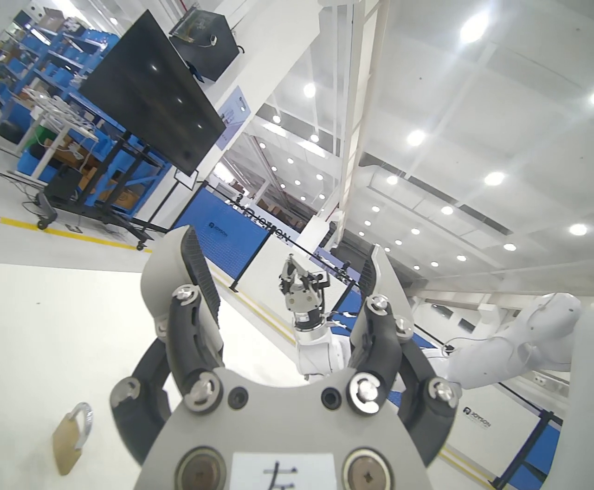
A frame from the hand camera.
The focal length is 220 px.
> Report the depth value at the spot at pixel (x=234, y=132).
approximately 12.1 feet
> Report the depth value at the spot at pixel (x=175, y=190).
approximately 11.2 feet
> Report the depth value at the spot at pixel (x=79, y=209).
approximately 6.5 feet
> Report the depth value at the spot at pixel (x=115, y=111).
approximately 5.7 feet
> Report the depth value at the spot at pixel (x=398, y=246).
approximately 34.0 feet
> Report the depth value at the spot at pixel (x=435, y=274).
approximately 33.5 feet
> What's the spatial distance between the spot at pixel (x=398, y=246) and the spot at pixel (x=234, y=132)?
approximately 30.3 feet
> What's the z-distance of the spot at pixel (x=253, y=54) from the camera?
approximately 10.3 feet
